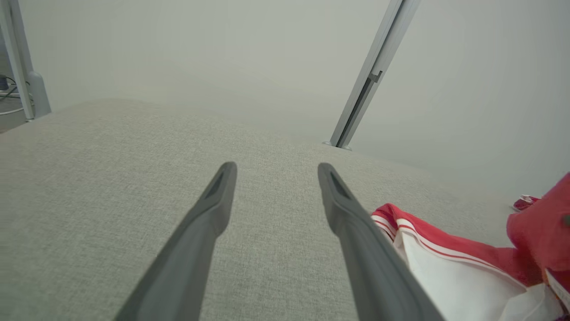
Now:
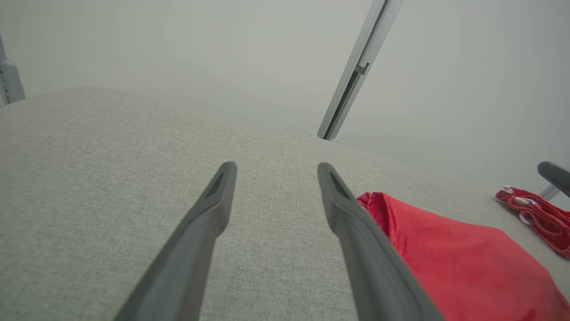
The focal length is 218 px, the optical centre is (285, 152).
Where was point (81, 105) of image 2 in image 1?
[110, 118]
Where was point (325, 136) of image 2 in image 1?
[337, 144]
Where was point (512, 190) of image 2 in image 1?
[531, 199]
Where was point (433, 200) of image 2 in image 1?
[451, 210]
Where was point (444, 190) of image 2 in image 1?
[461, 199]
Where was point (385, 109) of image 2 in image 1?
[398, 116]
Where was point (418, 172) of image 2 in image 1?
[434, 181]
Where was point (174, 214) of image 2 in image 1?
hidden
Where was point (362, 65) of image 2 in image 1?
[375, 73]
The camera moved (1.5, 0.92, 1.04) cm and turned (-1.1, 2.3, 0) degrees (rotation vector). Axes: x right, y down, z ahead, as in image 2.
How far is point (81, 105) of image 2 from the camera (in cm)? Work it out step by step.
Match in image 1: (110, 118)
Lens distortion: too large to triangulate
Depth ≈ 31.1 cm
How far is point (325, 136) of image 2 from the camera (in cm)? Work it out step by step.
Match in image 1: (337, 144)
Lens distortion: small
Corrected for the turn = (337, 144) rotated by (1.1, -2.3, 0) degrees = (328, 140)
Disparity in y = 140 − 136 = 4 px, too small to triangulate
Depth ≈ 79.0 cm
